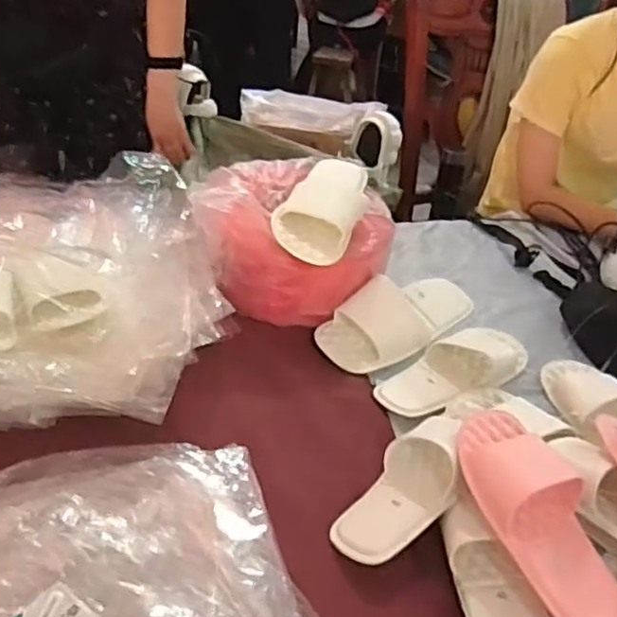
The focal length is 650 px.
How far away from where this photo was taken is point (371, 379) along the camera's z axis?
2.723ft

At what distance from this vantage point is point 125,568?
0.598 meters

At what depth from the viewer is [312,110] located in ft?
4.919

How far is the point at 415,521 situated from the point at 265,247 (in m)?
0.381

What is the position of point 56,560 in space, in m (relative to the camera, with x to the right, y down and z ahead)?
(-0.232, 0.232, 0.595)

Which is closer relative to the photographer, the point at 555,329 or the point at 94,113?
the point at 555,329

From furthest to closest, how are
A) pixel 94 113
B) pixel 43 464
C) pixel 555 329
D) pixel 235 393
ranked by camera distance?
pixel 94 113
pixel 555 329
pixel 235 393
pixel 43 464

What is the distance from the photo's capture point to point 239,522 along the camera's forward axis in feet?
2.023

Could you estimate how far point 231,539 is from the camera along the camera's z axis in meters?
0.598

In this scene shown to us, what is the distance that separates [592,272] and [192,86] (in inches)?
35.38

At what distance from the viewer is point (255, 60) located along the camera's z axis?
7.483 ft

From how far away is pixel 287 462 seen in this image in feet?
2.368

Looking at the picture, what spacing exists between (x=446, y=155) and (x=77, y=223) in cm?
88.4

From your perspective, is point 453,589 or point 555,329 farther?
point 555,329

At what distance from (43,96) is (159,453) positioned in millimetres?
876

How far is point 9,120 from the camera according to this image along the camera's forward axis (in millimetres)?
1286

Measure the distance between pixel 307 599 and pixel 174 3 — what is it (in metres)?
1.021

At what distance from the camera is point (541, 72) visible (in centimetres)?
113.0

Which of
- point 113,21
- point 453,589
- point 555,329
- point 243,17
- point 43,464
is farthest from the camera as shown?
point 243,17

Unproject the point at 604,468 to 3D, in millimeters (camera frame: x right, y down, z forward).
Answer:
(294, 159, 641)

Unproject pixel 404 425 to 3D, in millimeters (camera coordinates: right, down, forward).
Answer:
(114, 139, 767)

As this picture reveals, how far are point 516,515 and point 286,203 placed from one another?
0.506 metres
